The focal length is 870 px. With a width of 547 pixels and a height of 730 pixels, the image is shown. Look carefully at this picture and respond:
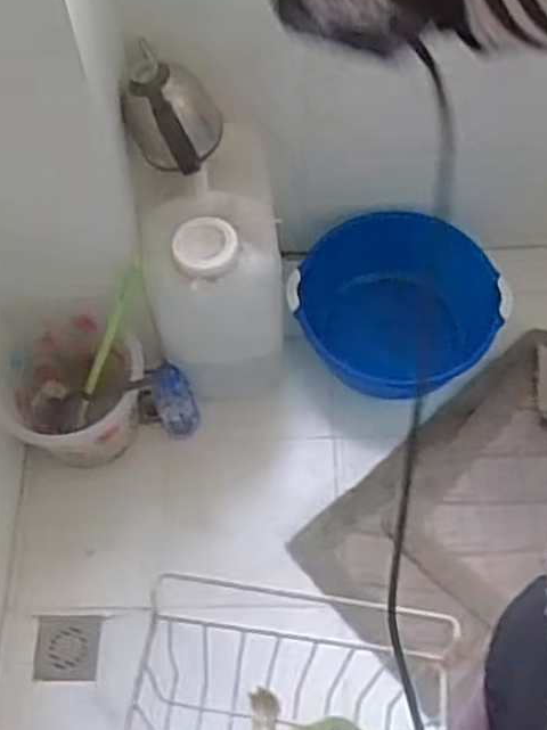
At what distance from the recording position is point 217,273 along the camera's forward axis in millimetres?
1240

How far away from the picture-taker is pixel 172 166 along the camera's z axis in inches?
49.82

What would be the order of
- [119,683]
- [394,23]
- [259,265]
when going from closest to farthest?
[394,23]
[259,265]
[119,683]

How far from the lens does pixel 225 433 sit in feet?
5.068

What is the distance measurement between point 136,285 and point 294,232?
41.7cm

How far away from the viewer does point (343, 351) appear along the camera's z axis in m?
1.512

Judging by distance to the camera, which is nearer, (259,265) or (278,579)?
(259,265)

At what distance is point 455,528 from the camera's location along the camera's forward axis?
56.88 inches

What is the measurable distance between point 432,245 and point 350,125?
0.301 m

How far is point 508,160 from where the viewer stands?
60.77 inches

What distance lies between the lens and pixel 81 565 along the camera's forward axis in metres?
1.430

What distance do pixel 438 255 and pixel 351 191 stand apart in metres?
0.199

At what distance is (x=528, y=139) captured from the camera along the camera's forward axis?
151.7 cm

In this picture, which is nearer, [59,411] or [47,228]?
[47,228]

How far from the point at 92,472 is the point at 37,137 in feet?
1.886

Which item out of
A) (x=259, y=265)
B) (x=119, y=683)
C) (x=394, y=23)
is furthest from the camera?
(x=119, y=683)

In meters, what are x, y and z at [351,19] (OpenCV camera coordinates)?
(0.032, -0.144, 0.355)

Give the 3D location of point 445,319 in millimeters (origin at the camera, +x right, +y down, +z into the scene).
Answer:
(302, -81, 1533)

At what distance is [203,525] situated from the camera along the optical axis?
1.478 m

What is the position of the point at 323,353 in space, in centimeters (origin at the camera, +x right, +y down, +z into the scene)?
(8.6, -2.0, 151.2)

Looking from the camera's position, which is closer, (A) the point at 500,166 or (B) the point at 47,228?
(B) the point at 47,228

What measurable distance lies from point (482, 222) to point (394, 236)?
172mm

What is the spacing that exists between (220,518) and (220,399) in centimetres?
20.7
